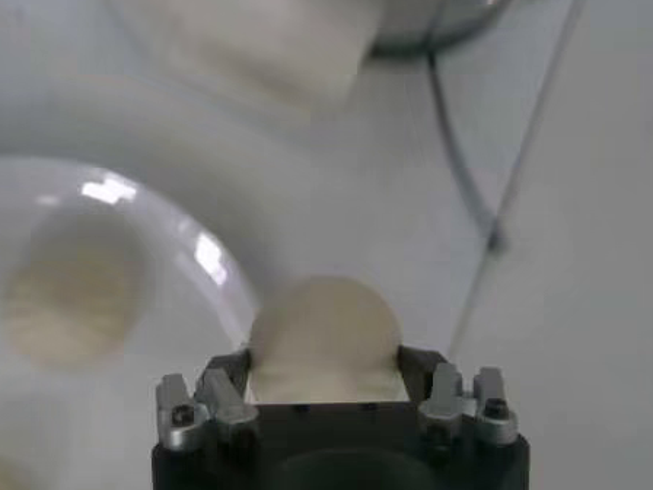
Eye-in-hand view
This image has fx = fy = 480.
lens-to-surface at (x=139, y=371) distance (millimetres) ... 342
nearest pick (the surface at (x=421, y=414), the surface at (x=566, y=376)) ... surface at (x=421, y=414)
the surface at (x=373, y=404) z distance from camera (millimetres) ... 165
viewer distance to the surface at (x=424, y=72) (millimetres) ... 457
